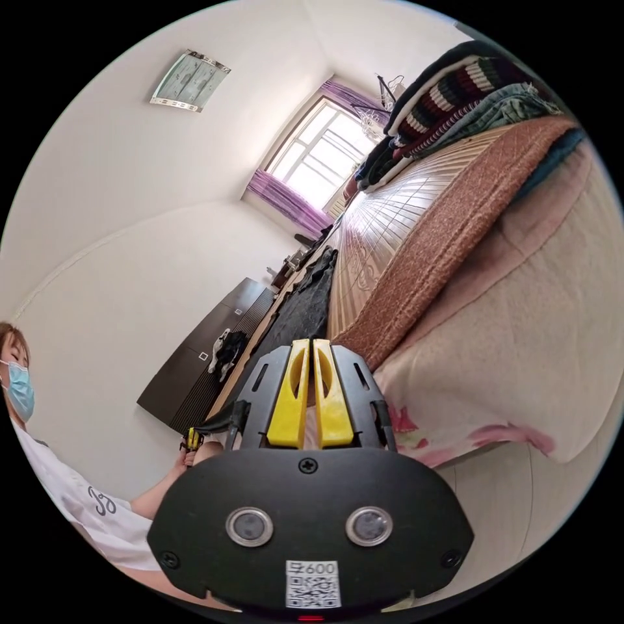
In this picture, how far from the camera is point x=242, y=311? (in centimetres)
235
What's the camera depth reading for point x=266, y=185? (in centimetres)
371
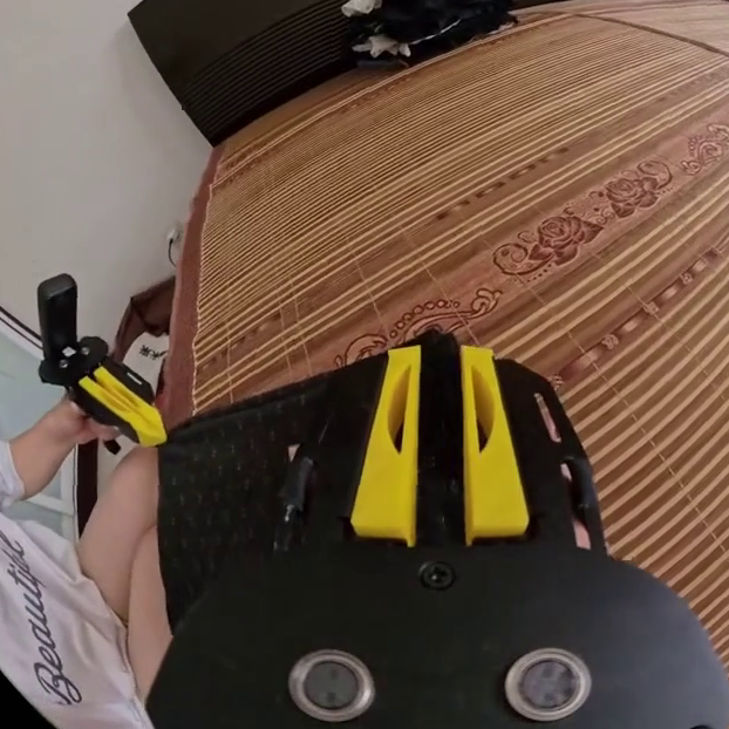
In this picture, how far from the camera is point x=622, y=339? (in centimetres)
19
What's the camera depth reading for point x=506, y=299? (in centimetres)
25
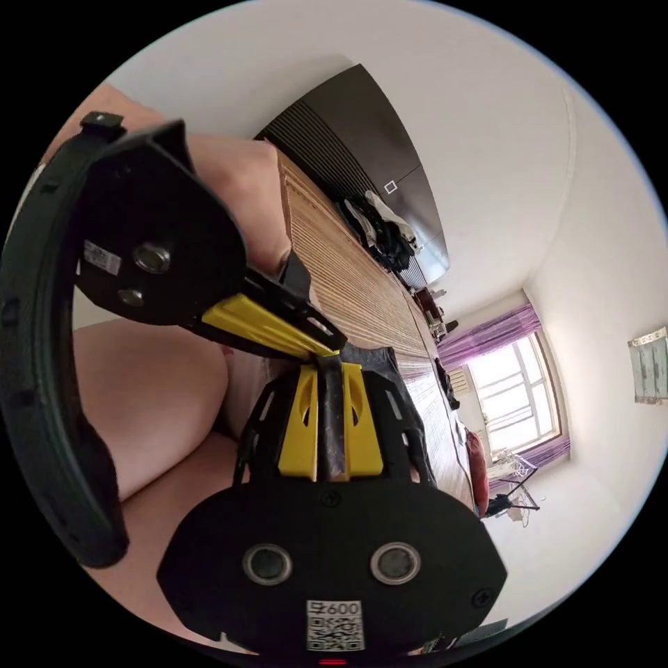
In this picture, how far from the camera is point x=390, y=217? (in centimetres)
84
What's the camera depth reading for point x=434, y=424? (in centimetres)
68
